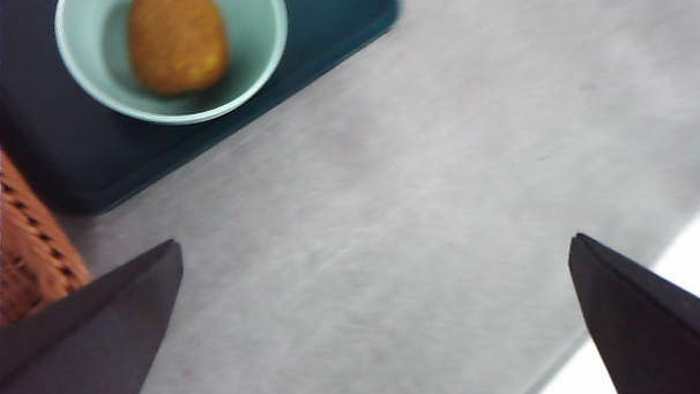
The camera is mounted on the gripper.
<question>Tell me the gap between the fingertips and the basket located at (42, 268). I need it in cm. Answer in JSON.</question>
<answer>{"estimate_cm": 21.7}</answer>
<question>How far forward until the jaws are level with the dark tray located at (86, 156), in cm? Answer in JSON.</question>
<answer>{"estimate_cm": 18.7}</answer>
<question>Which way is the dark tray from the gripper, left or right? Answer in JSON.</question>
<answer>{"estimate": "left"}</answer>
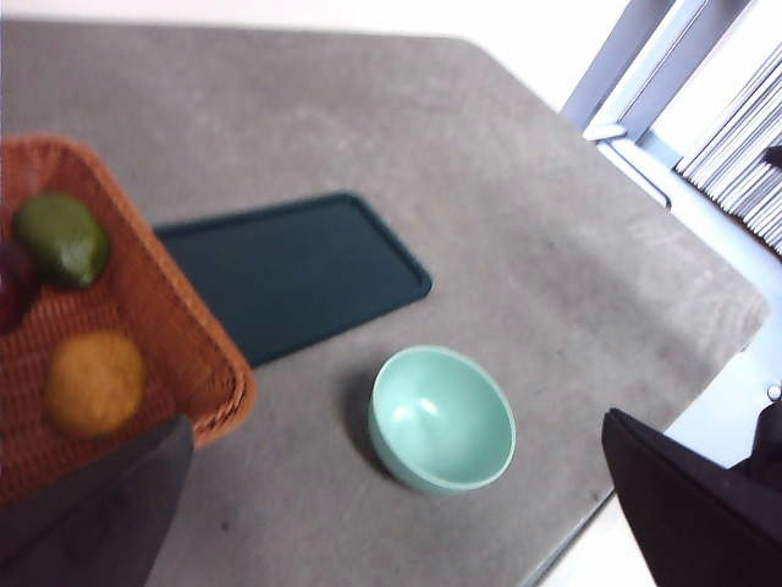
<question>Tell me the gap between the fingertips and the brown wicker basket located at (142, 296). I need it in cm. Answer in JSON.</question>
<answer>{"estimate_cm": 34.4}</answer>
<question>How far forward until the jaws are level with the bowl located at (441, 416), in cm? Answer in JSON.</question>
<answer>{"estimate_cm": 30.8}</answer>
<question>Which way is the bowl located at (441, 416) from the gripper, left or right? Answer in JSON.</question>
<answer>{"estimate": "right"}</answer>
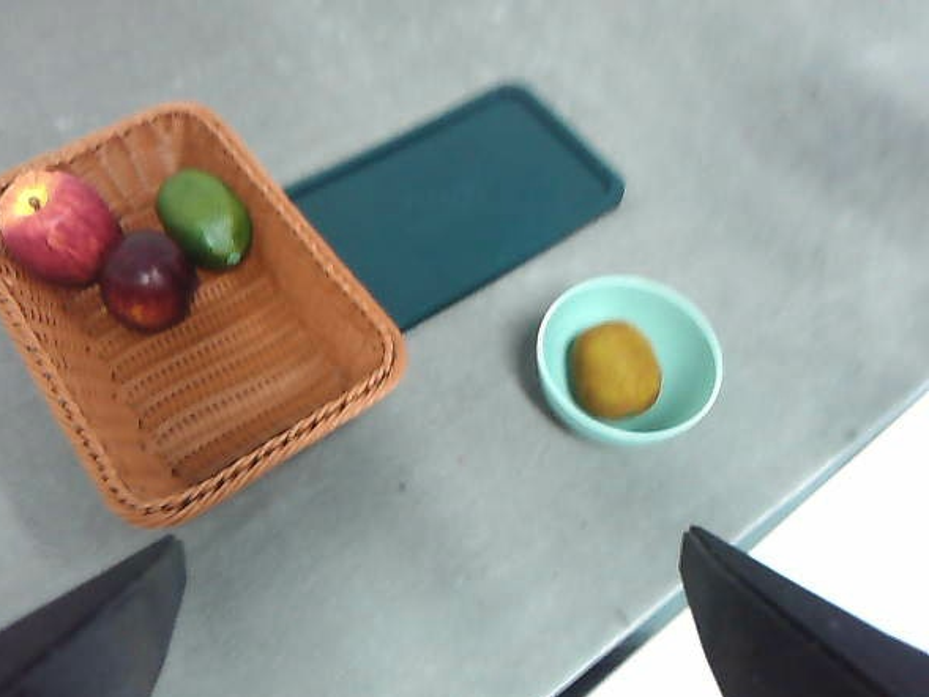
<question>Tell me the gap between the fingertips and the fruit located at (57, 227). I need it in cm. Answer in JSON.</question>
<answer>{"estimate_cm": 44.0}</answer>
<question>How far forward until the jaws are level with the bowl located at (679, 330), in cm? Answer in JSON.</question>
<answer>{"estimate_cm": 37.9}</answer>
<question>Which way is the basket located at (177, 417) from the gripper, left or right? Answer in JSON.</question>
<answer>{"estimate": "left"}</answer>
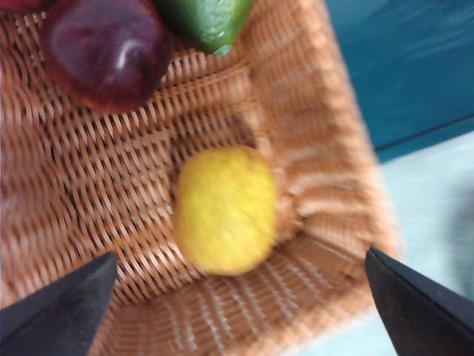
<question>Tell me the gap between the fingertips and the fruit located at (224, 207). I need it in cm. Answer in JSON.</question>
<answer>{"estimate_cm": 4.8}</answer>
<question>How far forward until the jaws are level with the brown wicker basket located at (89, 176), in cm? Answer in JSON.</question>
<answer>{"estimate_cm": 8.3}</answer>
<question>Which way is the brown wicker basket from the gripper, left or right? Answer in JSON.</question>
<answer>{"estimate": "left"}</answer>
